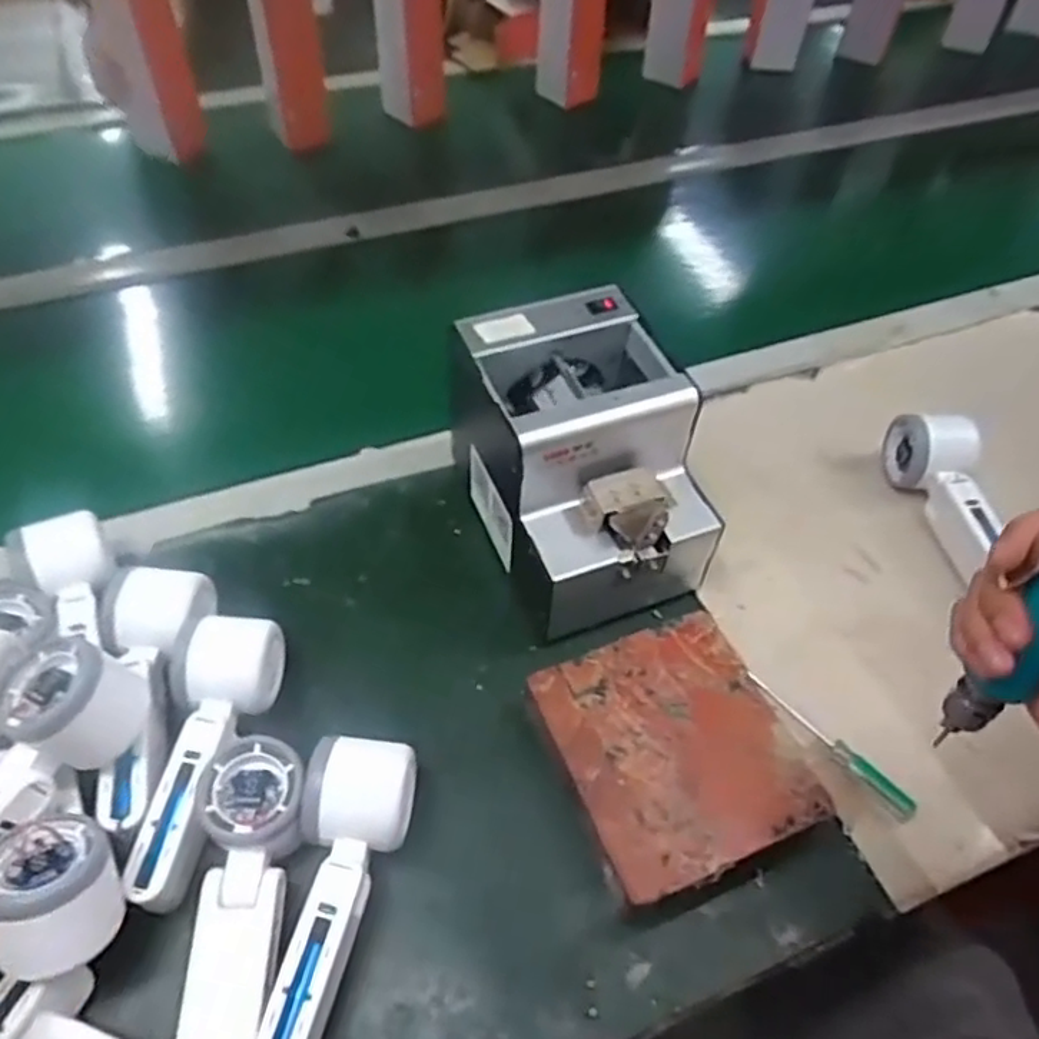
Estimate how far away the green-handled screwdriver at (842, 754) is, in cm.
52.3
